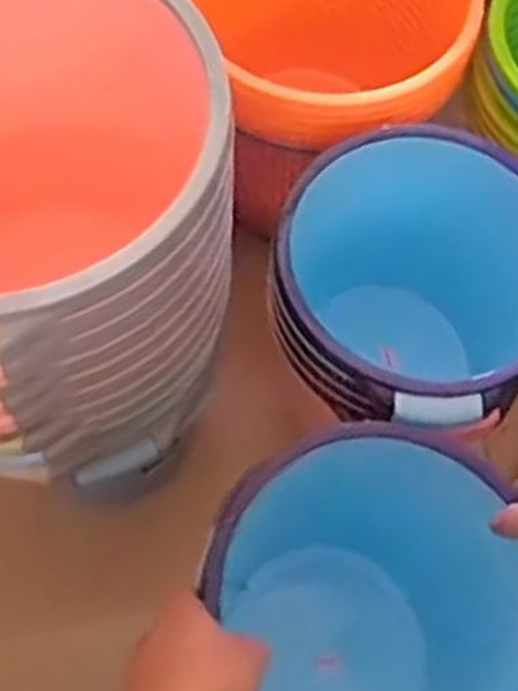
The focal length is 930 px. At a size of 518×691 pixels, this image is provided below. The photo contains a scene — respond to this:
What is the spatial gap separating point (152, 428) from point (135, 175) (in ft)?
0.608

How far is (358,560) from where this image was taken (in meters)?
0.913

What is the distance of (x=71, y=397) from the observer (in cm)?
56.8

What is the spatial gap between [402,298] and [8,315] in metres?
0.586

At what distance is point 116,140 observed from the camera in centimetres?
66.4

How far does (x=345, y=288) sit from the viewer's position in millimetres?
974

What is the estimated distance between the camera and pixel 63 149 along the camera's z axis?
0.660 metres

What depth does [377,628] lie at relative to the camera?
89.5cm

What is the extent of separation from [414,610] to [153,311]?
0.492m

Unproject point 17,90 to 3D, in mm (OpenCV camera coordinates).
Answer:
(-167, -177, 629)

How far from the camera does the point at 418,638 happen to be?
898 mm

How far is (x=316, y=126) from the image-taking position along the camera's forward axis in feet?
2.700

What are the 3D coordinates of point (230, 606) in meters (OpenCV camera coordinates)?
(-0.025, 0.223, 0.852)

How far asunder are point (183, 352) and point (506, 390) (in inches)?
10.31

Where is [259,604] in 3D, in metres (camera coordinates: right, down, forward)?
(0.000, 0.224, 0.865)

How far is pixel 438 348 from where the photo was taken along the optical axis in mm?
994
